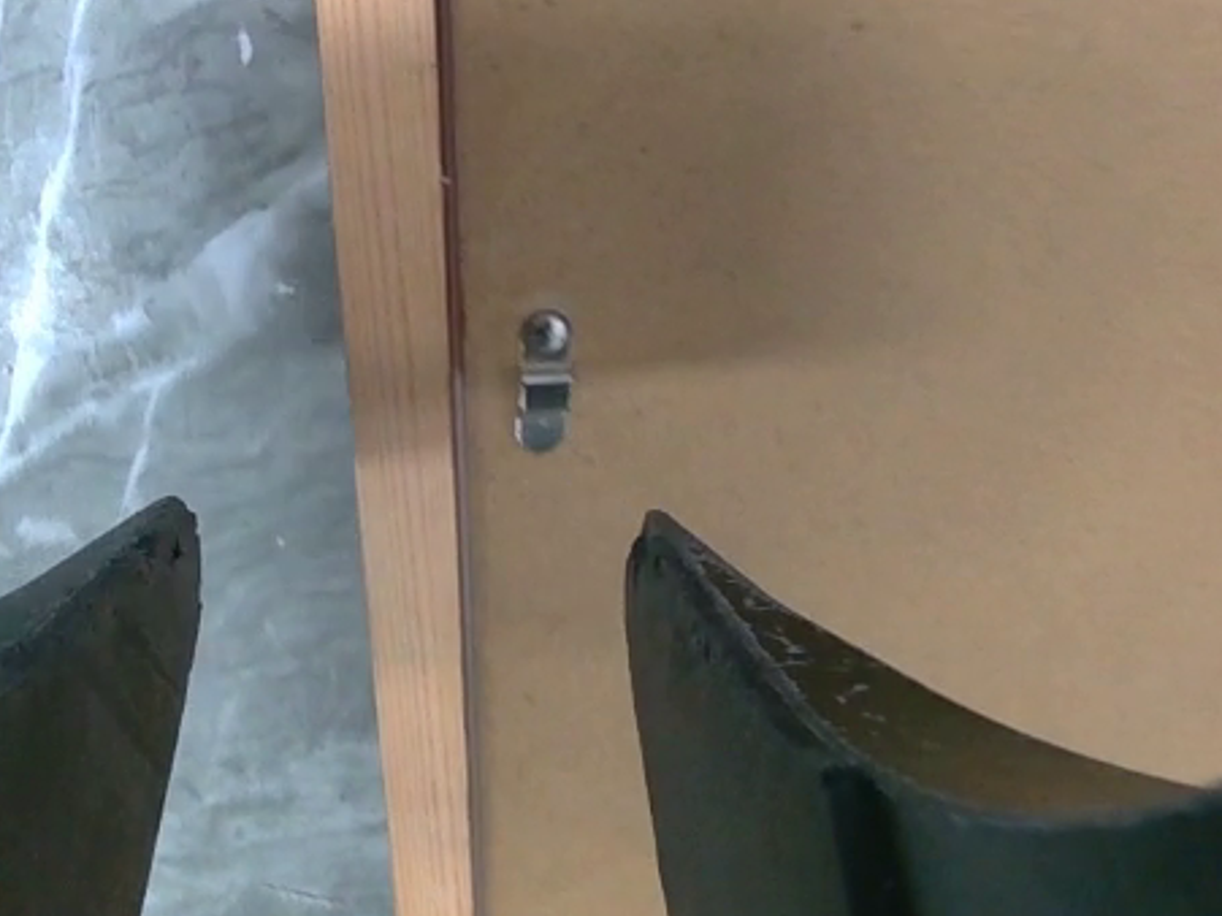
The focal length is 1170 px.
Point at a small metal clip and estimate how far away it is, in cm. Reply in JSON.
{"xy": [543, 383], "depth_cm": 17.4}
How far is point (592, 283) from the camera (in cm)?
17.1
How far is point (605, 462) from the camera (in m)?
0.183
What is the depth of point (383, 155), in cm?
15.1
